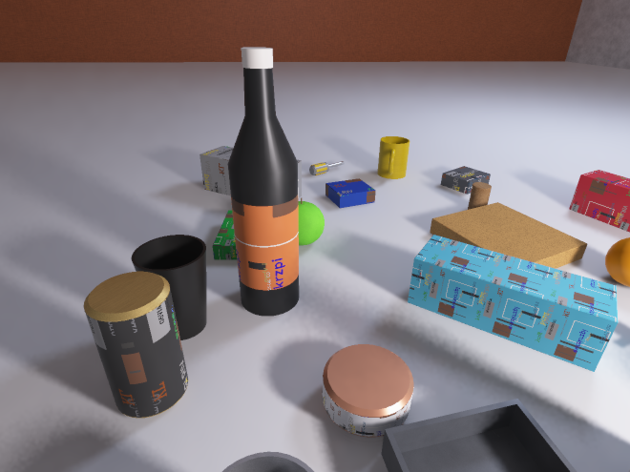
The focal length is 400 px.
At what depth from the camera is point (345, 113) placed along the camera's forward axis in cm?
154.3

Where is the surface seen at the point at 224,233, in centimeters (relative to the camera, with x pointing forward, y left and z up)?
(62.8, 14.2, 0.5)

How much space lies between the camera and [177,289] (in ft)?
1.364

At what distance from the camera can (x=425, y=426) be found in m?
0.328

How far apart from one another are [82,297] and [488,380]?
0.502 metres

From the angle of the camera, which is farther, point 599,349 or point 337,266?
point 337,266

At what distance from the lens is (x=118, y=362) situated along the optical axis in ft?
1.093

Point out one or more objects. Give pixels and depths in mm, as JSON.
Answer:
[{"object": "mug", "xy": [393, 157], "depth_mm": 864}, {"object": "box", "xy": [516, 299], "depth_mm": 433}, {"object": "bottle", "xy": [264, 195], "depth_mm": 417}]

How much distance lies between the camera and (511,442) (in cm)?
34.5

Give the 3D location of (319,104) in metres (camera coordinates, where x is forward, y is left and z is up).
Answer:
(1.705, -0.019, 0.571)

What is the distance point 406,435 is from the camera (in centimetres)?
32.7

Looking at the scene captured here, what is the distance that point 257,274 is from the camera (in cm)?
46.6

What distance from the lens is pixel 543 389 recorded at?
398 millimetres

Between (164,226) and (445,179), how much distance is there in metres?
0.592

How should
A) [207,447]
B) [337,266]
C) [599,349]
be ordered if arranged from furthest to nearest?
[337,266], [599,349], [207,447]

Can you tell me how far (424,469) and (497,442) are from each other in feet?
0.243

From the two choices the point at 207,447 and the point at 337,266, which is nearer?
the point at 207,447

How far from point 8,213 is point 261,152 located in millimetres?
610
